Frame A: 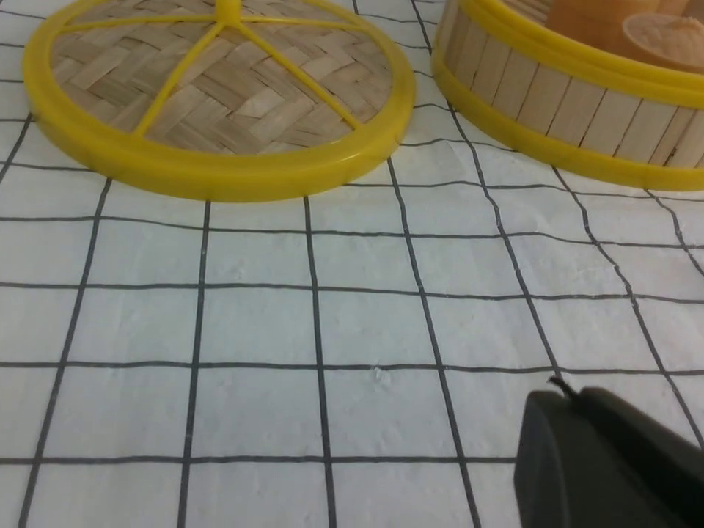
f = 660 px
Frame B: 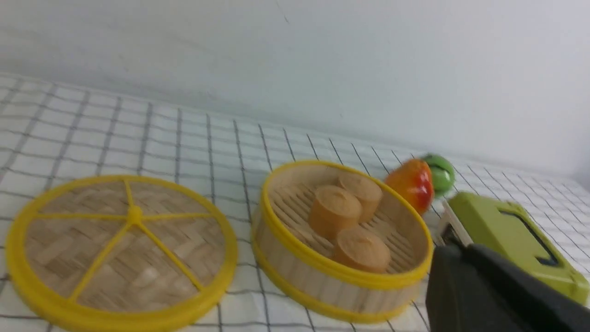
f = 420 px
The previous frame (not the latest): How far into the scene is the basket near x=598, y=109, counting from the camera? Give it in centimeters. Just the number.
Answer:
34.8
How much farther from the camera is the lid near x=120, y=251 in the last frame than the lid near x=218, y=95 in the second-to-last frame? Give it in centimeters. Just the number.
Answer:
6.6
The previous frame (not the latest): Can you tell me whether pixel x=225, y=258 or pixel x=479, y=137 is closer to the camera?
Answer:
pixel x=225, y=258
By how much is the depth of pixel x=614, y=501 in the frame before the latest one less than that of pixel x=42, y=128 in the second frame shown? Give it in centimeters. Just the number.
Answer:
48.1
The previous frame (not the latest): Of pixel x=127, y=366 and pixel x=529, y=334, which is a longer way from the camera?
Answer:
pixel x=529, y=334
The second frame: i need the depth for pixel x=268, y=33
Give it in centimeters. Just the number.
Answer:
72.1
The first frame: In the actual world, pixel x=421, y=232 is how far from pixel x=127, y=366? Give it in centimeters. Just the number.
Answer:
14.8
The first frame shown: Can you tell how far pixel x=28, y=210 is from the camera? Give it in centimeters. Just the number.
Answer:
28.6
